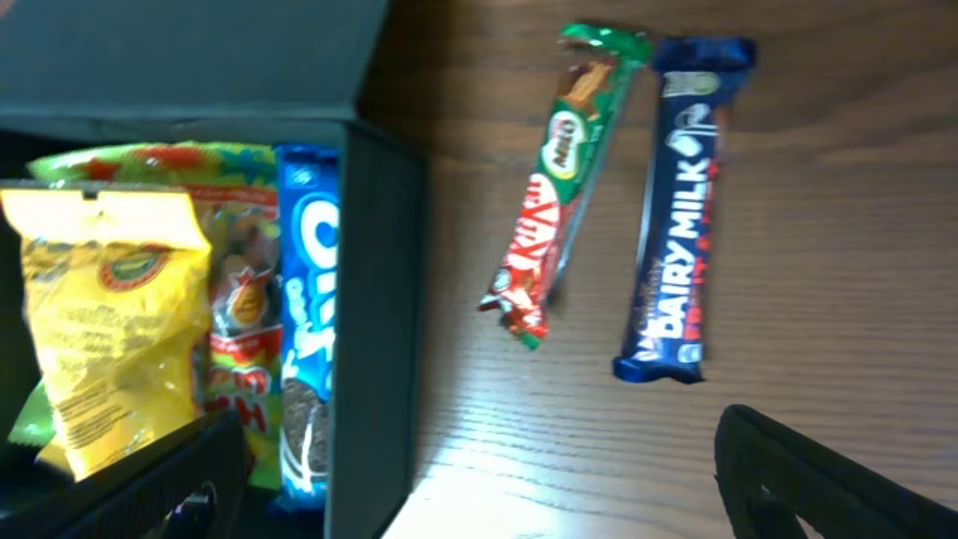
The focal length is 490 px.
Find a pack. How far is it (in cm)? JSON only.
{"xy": [306, 373], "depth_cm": 22.4}
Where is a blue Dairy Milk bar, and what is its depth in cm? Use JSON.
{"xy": [677, 210], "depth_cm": 19.5}
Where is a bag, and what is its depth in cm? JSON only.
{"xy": [114, 285], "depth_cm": 20.6}
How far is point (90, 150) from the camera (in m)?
0.250
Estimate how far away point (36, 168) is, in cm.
23.9
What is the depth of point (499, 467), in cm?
24.5
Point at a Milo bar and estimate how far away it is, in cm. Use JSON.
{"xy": [557, 189], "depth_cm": 20.5}
